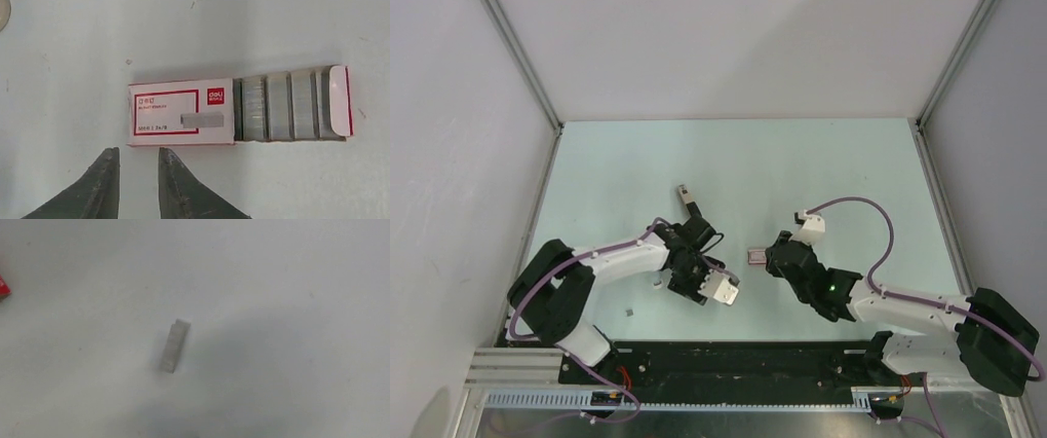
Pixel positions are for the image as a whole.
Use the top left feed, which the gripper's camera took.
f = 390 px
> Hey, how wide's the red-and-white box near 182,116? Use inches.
1.4 inches
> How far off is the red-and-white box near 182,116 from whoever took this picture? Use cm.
23.4 centimetres
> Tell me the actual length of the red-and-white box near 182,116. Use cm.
12.5 centimetres
